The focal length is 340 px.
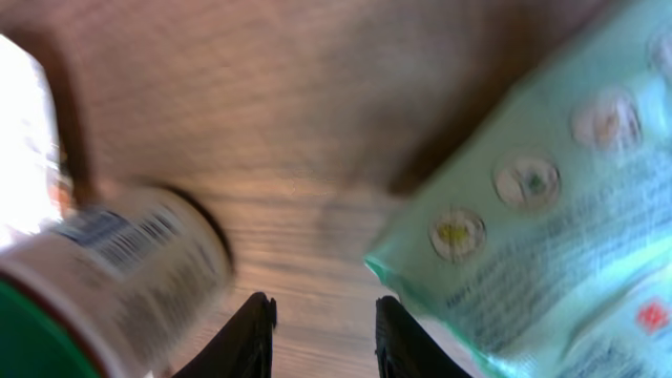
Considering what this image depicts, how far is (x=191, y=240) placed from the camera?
0.128m

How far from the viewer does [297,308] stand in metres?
0.149

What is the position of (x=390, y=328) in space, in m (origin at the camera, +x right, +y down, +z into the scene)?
(0.013, 0.033, 0.079)

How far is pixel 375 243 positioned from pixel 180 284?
0.070 metres

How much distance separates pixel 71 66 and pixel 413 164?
0.453 ft

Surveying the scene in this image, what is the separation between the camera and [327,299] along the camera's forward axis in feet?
0.460

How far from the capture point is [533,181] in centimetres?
8.0

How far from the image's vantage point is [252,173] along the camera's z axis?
126mm

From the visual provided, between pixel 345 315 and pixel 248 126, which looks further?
pixel 345 315

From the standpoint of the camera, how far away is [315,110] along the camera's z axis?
0.107m

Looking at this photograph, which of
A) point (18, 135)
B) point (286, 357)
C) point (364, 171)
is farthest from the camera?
point (286, 357)

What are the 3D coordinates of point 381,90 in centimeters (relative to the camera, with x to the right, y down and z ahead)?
(1.4, -2.8, 9.7)

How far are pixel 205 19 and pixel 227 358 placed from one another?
0.098 m

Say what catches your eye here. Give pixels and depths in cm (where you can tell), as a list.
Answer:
- teal packet (546,211)
- bottle (106,284): 10.0 cm

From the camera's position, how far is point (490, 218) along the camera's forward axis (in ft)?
0.281

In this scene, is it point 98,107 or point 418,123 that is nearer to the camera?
point 418,123

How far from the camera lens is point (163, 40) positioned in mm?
115

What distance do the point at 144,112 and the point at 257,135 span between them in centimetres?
5.0
